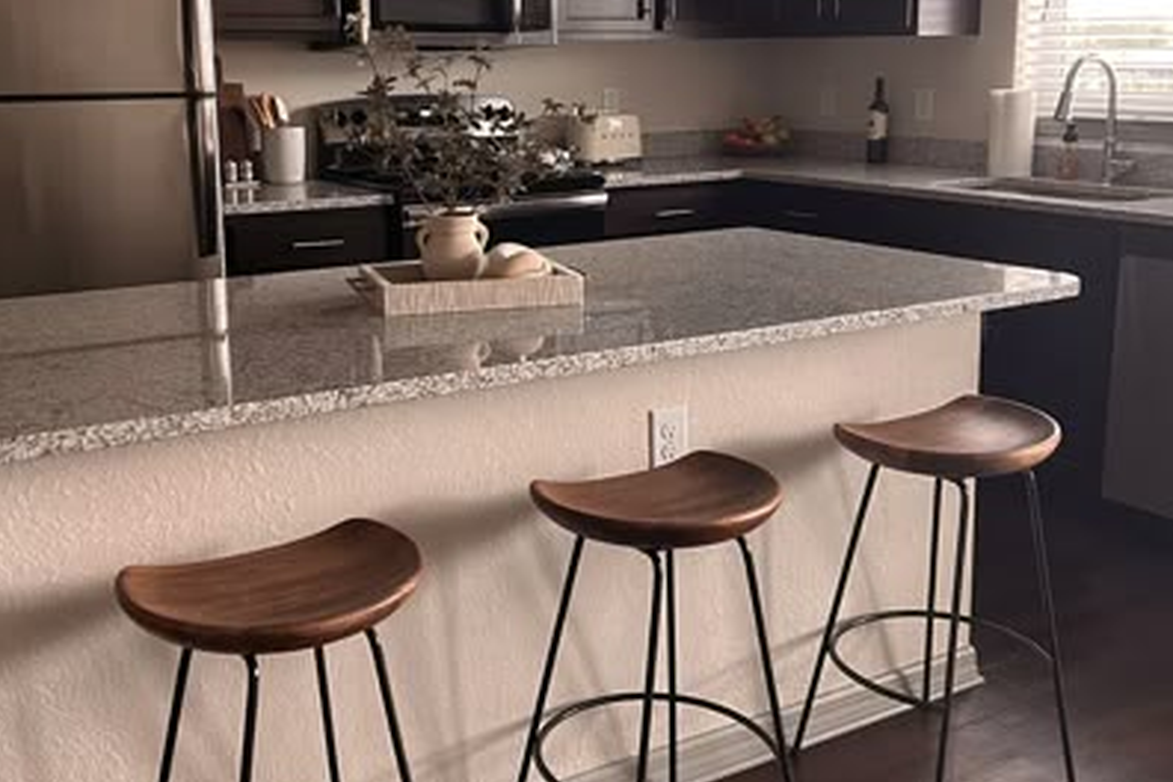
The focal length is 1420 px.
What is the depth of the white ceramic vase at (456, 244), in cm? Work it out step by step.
Opposite edges: (452, 209), (452, 280)
Actual span ≈ 12.4 cm
Apparent span = 280 - 209 = 71 px
Depth = focal length · actual span / apparent span = 1420 · 12.4 / 71 = 248.0 cm
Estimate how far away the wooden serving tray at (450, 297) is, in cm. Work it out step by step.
Opposite edges: (352, 288), (584, 288)
Actual span ≈ 39.3 cm
Apparent span = 584 - 352 = 232 px
Depth = focal length · actual span / apparent span = 1420 · 39.3 / 232 = 240.5 cm
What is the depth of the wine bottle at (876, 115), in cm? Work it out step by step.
Opposite edges: (877, 77), (877, 164)
Actual span ≈ 32.4 cm
Apparent span = 164 - 77 = 87 px
Depth = focal length · actual span / apparent span = 1420 · 32.4 / 87 = 528.8 cm
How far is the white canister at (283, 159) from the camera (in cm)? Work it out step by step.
Opposite edges: (283, 125), (283, 187)
Actual span ≈ 19.5 cm
Apparent span = 187 - 125 = 62 px
Depth = focal length · actual span / apparent span = 1420 · 19.5 / 62 = 446.6 cm
